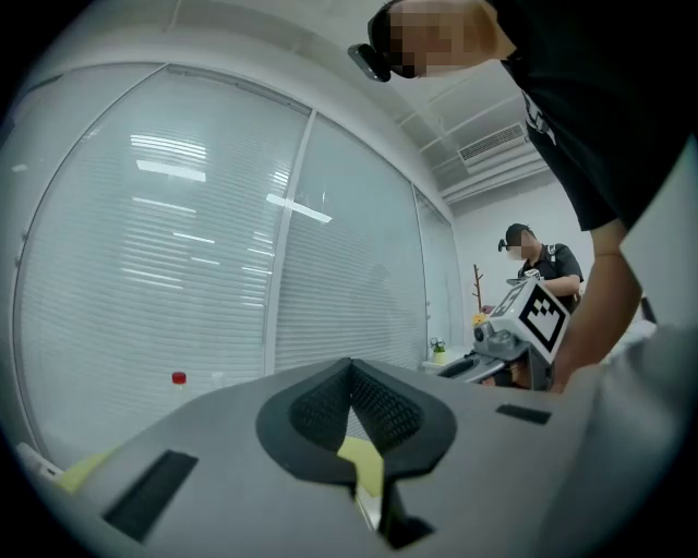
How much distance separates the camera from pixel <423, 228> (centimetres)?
142.3 cm.
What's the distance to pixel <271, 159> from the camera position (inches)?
24.8 in.
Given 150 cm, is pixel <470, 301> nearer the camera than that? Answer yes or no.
No.
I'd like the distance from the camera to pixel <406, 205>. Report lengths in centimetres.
129.2 cm.
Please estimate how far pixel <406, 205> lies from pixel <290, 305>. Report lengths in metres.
1.229 m.
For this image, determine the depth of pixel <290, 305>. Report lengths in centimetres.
60.2 cm.
